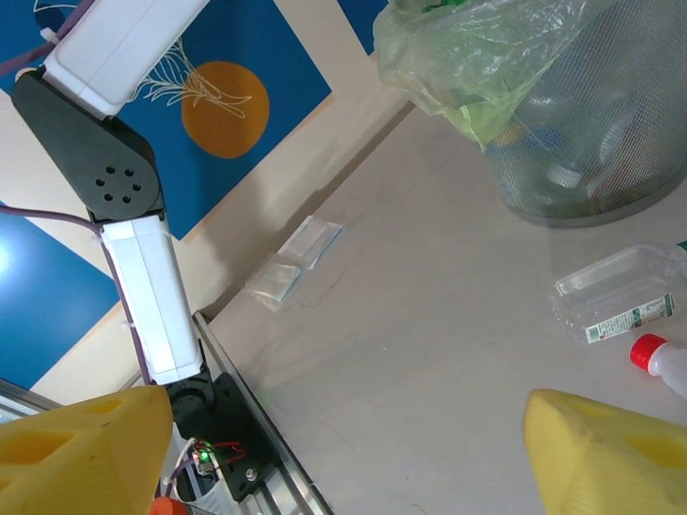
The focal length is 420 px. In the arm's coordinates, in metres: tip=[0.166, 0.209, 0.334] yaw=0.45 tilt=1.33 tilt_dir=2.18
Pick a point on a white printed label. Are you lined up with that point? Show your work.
White printed label: at (661, 306)
Spot straight below the gripper: below the picture
Error right in the picture ≈ 0.134 m
Error up in the picture ≈ 0.187 m
Picture right, in the arm's axes = (cos(yaw), sin(yaw)) = (cos(0.45), sin(0.45)) = (0.900, 0.435)
Picture up, in the arm's axes = (-sin(yaw), cos(yaw)) = (-0.435, 0.900)
Move = error right · picture right + error up · picture up = 0.134 · (0.900, 0.435) + 0.187 · (-0.435, 0.900) = (0.039, 0.227) m
Target = tip + move = (0.166, 0.209) + (0.039, 0.227) = (0.205, 0.436) m
Distance to move = √(0.039² + 0.227²) = 0.230 m
Lined up (within 0.02 m)? 0.230 ≥ 0.02, so no
